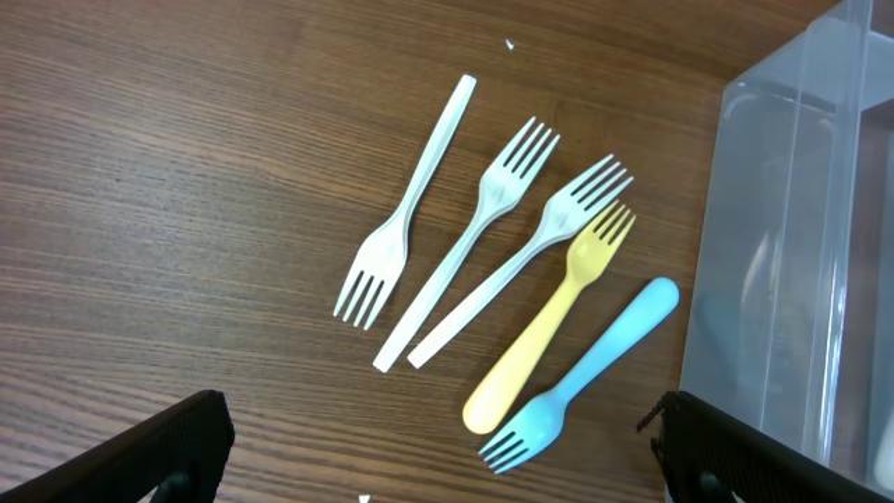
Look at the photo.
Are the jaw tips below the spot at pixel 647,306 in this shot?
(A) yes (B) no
A

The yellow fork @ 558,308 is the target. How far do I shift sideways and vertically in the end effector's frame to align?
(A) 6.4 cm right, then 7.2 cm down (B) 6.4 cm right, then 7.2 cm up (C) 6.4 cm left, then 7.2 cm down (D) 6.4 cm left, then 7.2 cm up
A

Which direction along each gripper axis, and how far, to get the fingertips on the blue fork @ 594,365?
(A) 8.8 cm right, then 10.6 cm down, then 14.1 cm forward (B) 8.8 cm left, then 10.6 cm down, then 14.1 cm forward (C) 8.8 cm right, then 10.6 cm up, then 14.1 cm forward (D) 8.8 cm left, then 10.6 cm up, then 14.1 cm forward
A

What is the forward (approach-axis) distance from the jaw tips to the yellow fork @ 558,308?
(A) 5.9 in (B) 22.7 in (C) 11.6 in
A

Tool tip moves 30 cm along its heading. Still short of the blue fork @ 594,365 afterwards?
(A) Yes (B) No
B

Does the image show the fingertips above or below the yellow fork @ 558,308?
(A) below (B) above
A

